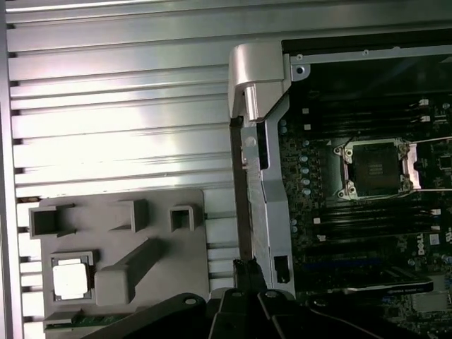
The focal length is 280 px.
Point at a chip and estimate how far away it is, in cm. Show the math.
Pixel: (376, 165)
Opposite edges: (375, 144), (377, 195)
Apparent span = sqrt((377 - 375)^2 + (195 - 144)^2) = 51 px
Real span: about 6.5 cm
Distance = focal length * real span / apparent span = 280 * 6.5 / 51 = 35.7 cm
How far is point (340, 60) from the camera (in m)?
0.21
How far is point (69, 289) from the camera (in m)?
0.35
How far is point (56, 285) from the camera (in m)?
0.35
